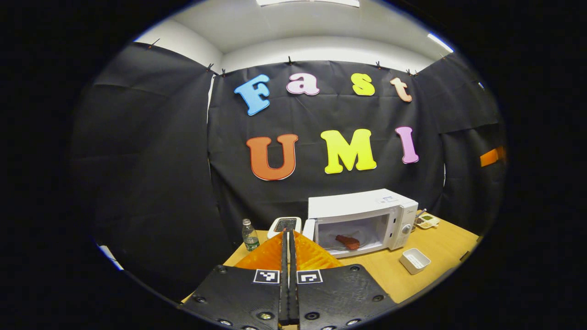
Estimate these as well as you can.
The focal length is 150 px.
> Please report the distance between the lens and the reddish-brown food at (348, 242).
47.1 cm
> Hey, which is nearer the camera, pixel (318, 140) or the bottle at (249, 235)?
the bottle at (249, 235)
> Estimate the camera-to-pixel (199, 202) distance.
66.3 cm
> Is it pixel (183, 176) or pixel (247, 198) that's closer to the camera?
pixel (183, 176)
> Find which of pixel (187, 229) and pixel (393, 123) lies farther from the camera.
pixel (393, 123)
